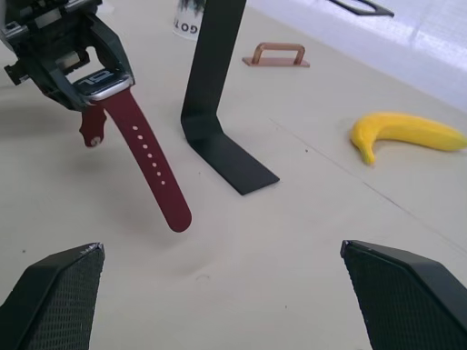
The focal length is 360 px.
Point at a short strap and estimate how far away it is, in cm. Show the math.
Pixel: (90, 127)
Edge pixels: (81, 124), (103, 128)
Apparent size = sqrt((103 - 81)^2 + (128 - 124)^2) = 22 px
Real size: about 2.0 cm
Distance = focal length * real size / apparent size = 360 * 2.0 / 22 = 32.7 cm
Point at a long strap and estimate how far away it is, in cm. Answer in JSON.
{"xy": [147, 156], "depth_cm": 25.5}
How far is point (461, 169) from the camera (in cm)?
47.2
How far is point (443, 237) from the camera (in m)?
0.360
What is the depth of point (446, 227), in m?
0.374
